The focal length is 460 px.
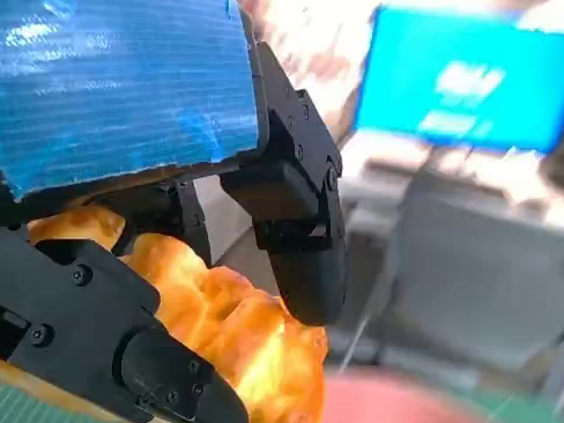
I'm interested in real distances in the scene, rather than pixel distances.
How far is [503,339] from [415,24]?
0.786m

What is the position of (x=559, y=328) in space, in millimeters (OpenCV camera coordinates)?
(640, 271, 1053)

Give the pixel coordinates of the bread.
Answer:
(239, 353)

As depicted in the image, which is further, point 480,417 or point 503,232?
point 503,232

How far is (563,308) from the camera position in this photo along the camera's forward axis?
1.032 metres

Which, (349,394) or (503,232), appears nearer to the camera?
(349,394)

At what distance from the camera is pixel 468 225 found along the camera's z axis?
1036 millimetres

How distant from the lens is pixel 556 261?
1.003m

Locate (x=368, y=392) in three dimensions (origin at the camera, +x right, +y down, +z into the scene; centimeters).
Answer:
(6.7, 14.1, 34.8)

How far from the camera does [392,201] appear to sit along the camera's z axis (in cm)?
121.8

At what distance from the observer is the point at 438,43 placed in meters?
1.128

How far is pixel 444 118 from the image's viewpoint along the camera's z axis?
1.208 metres

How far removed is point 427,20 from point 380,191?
0.420 metres

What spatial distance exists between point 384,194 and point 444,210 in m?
0.208

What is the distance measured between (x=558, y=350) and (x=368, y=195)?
58.3 centimetres

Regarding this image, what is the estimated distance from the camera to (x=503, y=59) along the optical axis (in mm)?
1130

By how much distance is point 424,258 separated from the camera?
3.585ft
